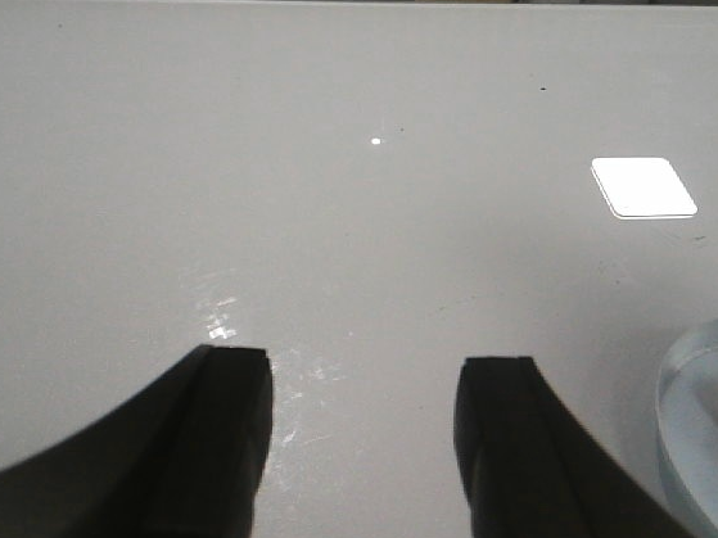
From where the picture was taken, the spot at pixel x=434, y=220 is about 492 millimetres away.
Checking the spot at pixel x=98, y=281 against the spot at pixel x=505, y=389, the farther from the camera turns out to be the spot at pixel x=98, y=281.
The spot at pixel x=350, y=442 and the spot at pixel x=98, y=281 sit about 207 millimetres from each other.
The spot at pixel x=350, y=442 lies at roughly 365 millimetres from the camera.
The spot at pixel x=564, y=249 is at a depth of 476 millimetres.
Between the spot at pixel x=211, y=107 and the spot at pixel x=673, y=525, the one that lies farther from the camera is the spot at pixel x=211, y=107.
